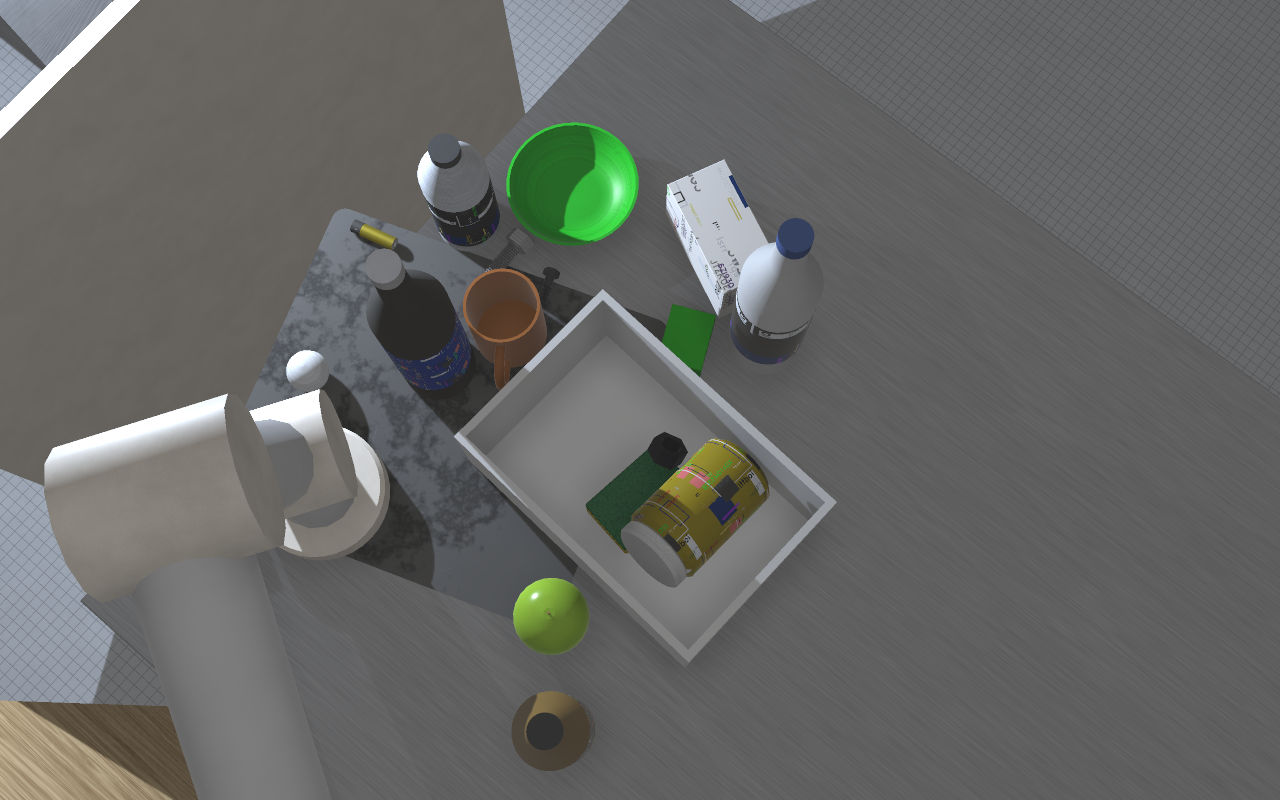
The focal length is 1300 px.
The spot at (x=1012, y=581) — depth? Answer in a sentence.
The image puts the spot at (x=1012, y=581) at a depth of 1.30 metres.
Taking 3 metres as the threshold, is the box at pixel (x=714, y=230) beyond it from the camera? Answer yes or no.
No
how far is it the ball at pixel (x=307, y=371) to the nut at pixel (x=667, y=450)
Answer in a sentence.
The straight-line distance between the ball at pixel (x=307, y=371) and the nut at pixel (x=667, y=450) is 0.37 metres.
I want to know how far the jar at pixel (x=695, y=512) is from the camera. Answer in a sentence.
Measured from the camera, the jar at pixel (x=695, y=512) is 1.20 metres away.
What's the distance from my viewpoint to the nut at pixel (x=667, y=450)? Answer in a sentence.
The distance from the camera to the nut at pixel (x=667, y=450) is 1.27 metres.
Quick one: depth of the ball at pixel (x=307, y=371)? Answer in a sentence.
The image puts the ball at pixel (x=307, y=371) at a depth of 1.31 metres.
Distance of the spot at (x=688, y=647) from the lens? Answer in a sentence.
The spot at (x=688, y=647) has a depth from the camera of 1.28 metres.
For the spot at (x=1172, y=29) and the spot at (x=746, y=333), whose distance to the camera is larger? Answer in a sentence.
Between the spot at (x=1172, y=29) and the spot at (x=746, y=333), the object deeper in the scene is the spot at (x=1172, y=29).
